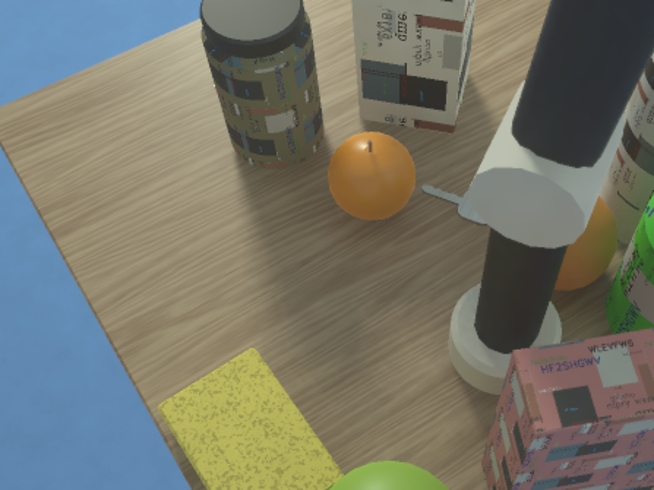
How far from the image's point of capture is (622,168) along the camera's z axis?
51.2 centimetres

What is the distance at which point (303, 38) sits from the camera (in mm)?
529

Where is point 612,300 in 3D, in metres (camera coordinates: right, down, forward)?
(0.182, 0.035, 0.505)

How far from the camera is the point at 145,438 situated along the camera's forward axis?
1.49 meters

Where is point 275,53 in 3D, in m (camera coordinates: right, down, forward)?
(-0.031, -0.118, 0.517)

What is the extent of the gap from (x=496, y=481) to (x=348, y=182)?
0.22 m

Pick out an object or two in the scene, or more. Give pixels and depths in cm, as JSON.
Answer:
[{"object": "box", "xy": [602, 419], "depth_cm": 32.3}, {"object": "sponge", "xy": [252, 451], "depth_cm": 46.4}, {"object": "jar", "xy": [264, 68], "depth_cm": 52.0}]

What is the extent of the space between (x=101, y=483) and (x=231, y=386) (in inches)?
42.21

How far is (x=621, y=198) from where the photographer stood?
20.78 inches

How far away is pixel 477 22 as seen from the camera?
0.68 m

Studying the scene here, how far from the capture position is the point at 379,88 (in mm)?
597

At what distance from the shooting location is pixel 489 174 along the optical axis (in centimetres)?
33.6

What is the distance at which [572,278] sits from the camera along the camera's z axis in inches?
19.72
